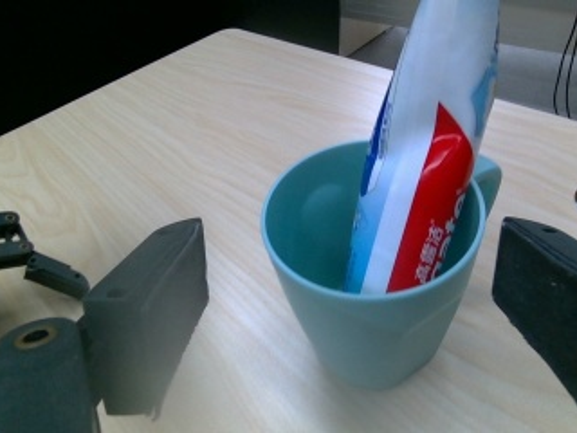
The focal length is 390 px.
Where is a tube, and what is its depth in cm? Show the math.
Position in the image: (424, 152)
Edges: (372, 135), (478, 158)
Size in pixels = sqrt((478 - 372)^2 + (158 - 135)^2) = 108 px
Real size: about 4.3 cm
Depth = focal length * real size / size in pixels = 390 * 4.3 / 108 = 15.5 cm
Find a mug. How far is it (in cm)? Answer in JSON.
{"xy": [375, 298], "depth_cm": 12.4}
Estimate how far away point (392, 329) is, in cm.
14.0
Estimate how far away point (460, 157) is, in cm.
14.2
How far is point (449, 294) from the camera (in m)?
0.138
